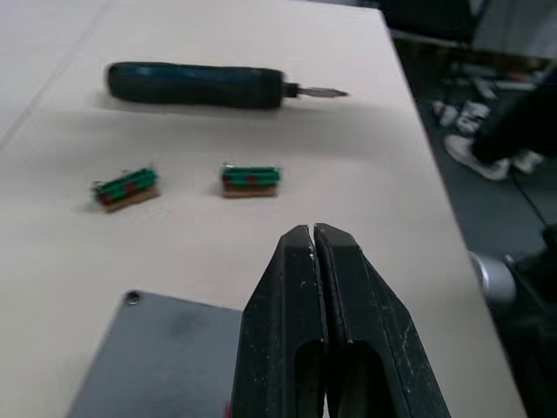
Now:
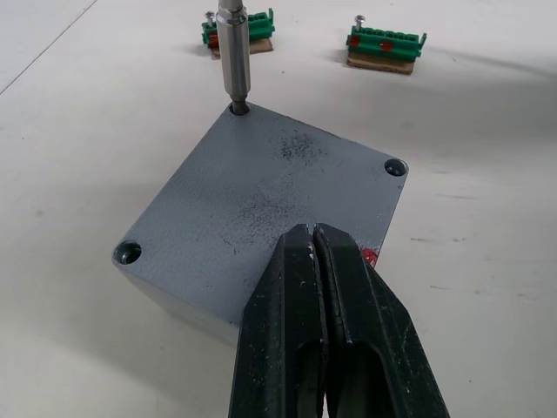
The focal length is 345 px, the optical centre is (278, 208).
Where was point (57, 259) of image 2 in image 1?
out of view
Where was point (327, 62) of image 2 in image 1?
[207, 198]
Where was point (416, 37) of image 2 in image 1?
[272, 168]
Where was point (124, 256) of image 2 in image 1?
on the gripper
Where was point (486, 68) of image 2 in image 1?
[334, 176]
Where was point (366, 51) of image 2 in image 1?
[237, 185]
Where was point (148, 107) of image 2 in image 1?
[49, 276]
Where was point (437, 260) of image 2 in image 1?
hidden
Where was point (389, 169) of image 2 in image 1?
hidden
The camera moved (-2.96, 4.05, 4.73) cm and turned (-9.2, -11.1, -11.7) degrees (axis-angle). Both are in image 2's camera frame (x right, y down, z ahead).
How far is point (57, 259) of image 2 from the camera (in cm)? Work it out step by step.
In image 1: out of view, so can't triangulate
Depth ≈ 15.5 cm
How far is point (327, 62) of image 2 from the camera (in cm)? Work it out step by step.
In image 1: (207, 198)
Lens distortion: small
With the camera's turn undone = (207, 198) rotated by (9.2, 11.1, 11.7) degrees = (283, 135)
Shift in y = 135 - 62 = 73 px
Pixels from centre = 135 - 208 = -73 px
Depth = (focal length * move down - pixels from centre * move ahead) / shift = (345 * 4.05 - (-73) * 4.73) / 73 = (1397.25 - (-345.29)) / 73 = 1742.54 / 73 = 23.9 cm
